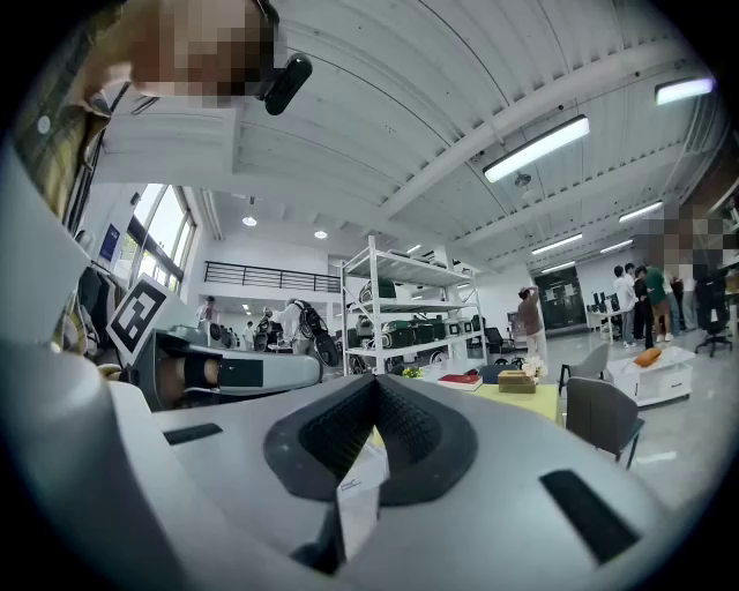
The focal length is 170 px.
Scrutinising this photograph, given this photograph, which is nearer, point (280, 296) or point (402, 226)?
point (402, 226)

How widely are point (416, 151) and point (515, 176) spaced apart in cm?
147.4

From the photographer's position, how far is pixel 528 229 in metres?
3.01

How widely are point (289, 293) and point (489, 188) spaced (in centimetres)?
736.3

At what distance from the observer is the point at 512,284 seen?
16.696 ft

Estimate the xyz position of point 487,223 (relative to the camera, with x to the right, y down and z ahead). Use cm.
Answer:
(216.9, -129.5, 289.7)

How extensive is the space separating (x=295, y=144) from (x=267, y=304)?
684.8cm

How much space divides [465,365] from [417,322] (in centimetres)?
112.7

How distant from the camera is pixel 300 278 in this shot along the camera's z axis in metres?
7.30

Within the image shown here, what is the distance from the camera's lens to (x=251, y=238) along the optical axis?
6416 mm

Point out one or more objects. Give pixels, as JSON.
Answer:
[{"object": "table", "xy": [524, 399]}]

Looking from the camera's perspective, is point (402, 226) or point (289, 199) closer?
point (289, 199)

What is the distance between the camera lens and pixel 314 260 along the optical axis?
25.093 feet

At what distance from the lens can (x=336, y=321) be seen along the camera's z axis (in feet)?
24.36

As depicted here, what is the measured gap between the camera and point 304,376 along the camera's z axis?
0.12m

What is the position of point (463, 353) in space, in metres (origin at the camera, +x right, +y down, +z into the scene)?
(1.517, 1.077, 2.707)

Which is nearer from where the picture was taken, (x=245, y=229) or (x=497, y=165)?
(x=497, y=165)

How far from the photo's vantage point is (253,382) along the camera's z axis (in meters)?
0.10
